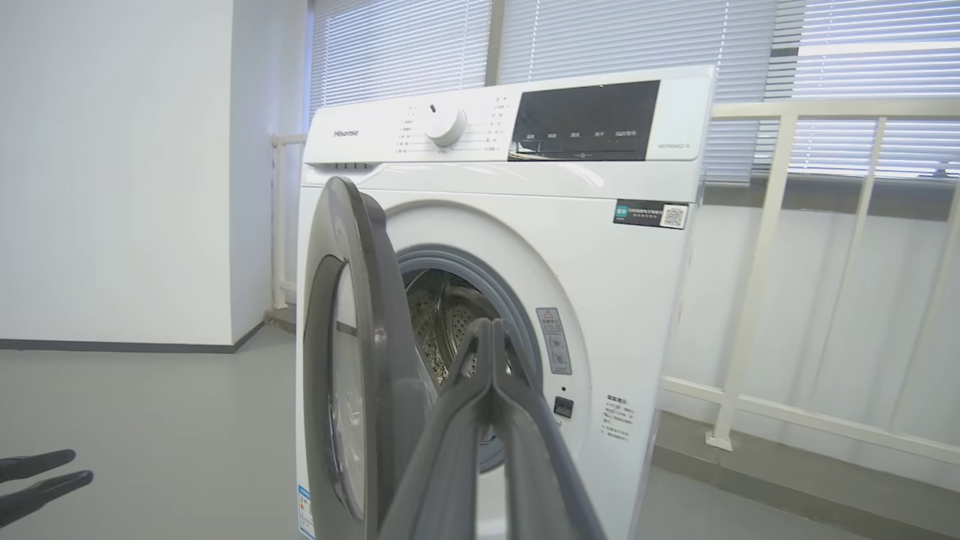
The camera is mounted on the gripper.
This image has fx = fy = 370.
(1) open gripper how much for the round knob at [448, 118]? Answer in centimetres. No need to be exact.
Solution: 4 cm
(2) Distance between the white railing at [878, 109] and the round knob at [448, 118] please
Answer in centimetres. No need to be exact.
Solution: 99 cm
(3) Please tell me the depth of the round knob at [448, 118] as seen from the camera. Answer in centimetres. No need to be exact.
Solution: 42 cm
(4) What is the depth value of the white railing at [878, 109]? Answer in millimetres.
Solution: 756 mm
